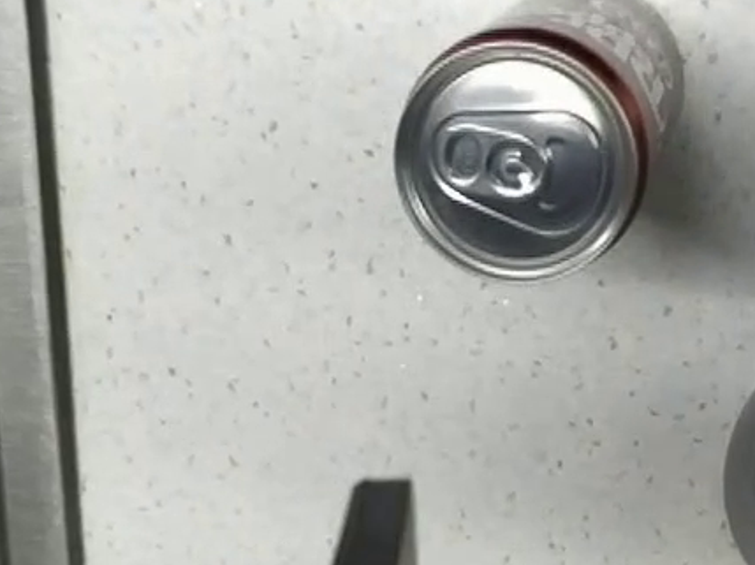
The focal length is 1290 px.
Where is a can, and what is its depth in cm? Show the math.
Pixel: (544, 104)
Edges: (422, 76), (650, 173)
Apparent span = sqrt((650 - 422)**2 + (173 - 76)**2) = 248 px
Real span ~ 5.3 cm
Distance = focal length * real span / apparent span = 1290 * 5.3 / 248 = 27.6 cm
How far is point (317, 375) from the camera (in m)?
0.428
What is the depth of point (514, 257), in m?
0.290
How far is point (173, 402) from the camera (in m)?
0.443
